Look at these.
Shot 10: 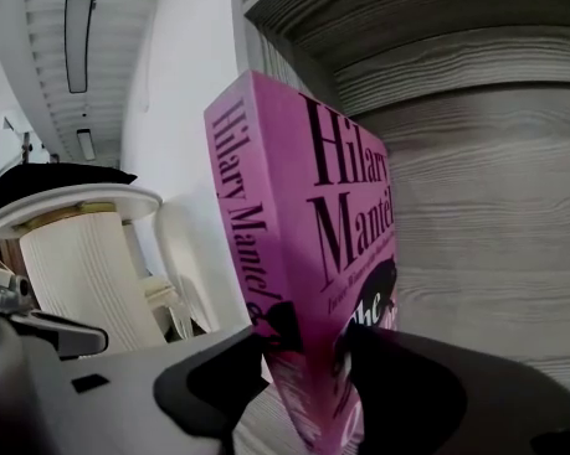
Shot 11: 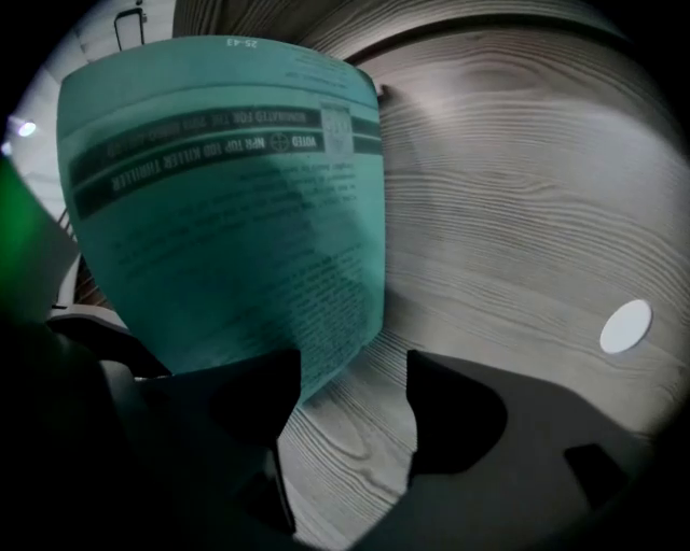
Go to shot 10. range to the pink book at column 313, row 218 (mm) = 75
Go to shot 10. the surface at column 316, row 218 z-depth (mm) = 76
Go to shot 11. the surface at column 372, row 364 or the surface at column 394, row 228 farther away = surface at column 372, row 364
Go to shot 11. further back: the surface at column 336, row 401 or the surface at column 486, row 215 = surface at column 336, row 401
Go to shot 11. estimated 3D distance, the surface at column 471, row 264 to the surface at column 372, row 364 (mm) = 136
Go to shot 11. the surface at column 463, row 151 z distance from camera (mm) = 70
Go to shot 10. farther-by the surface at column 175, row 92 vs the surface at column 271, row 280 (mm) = 437
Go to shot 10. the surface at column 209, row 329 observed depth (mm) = 820
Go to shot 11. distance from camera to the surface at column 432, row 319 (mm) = 140
